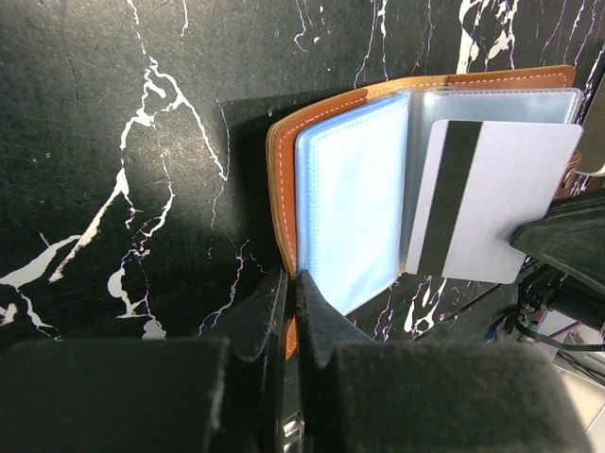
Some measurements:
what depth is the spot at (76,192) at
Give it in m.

Somewhere near 0.097 m.

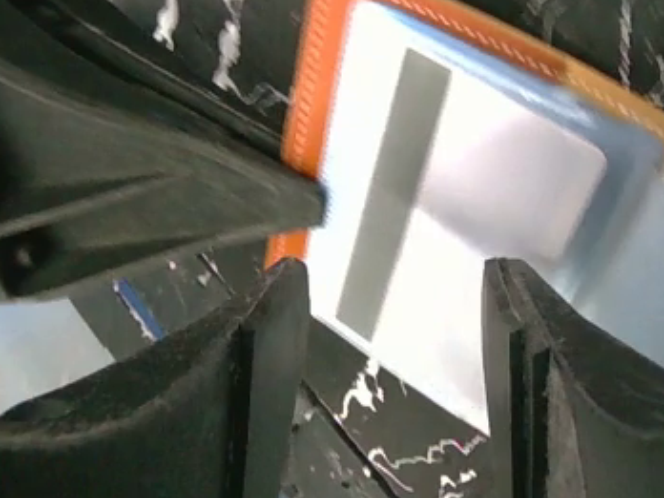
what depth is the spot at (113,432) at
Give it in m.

Somewhere near 0.065 m.

